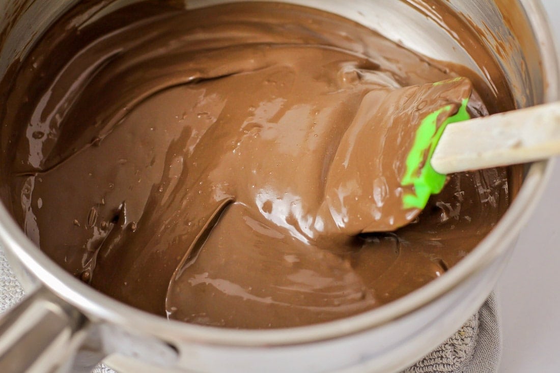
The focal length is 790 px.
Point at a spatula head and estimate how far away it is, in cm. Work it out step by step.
Position in the image: (392, 155)
Edges: (343, 229), (457, 78)
Apparent size = √((457 − 343)² + (229 − 78)²) = 189 px
Physical size ≈ 6.5 cm
Depth = focal length × physical size / apparent size = 790 × 6.5 / 189 = 27.2 cm
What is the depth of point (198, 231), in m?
0.289
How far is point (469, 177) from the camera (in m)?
0.299
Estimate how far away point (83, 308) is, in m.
0.205
